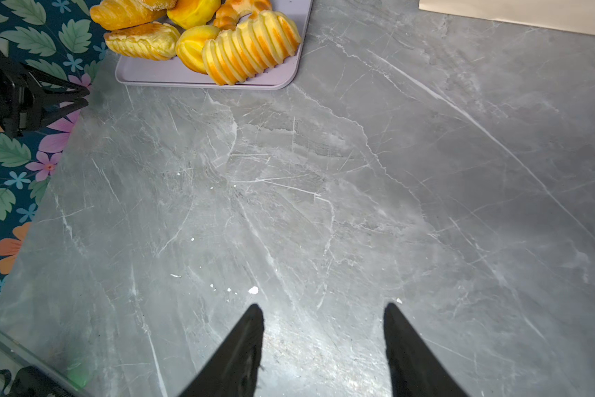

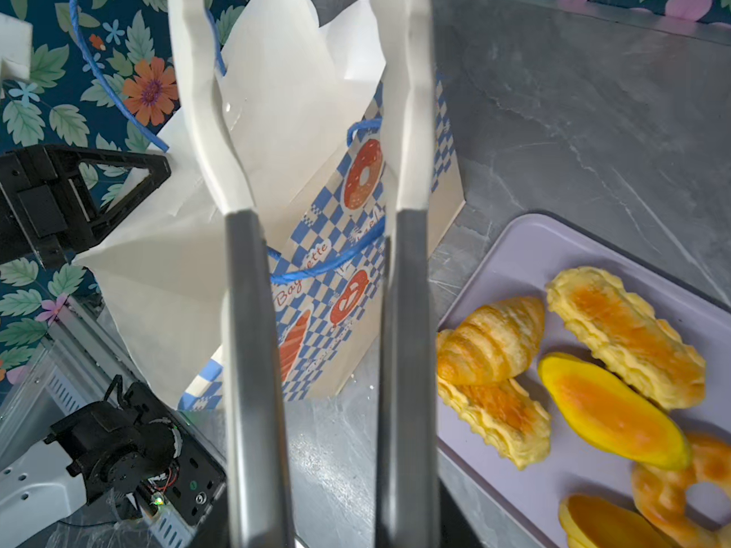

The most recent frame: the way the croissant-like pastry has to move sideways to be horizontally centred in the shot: left.
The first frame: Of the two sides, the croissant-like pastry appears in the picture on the left.
